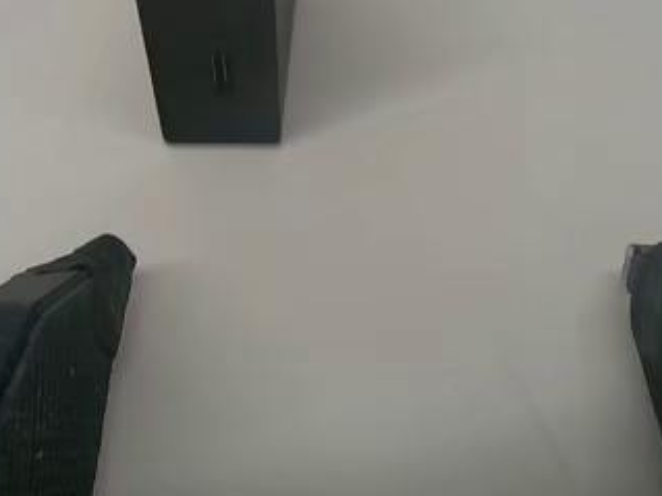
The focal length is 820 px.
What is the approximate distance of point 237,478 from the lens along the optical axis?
0.091 m

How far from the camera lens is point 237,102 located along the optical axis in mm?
113

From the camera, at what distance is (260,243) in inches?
4.35

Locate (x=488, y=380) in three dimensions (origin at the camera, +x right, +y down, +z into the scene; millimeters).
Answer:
(19, 16, 98)

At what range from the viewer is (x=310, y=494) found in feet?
0.297

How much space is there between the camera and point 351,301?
105 mm

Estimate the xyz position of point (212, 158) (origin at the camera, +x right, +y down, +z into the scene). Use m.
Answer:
(-0.017, -0.013, 0.119)

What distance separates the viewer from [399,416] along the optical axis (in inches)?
3.77

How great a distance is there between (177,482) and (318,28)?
77 mm

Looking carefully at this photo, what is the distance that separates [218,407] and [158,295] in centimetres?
1.8

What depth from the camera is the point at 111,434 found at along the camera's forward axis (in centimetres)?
9.4

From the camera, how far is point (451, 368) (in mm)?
99

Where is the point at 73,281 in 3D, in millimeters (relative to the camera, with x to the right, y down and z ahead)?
(-26, 3, 82)

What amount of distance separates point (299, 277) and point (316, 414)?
0.064 feet

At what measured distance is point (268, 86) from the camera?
0.111 m
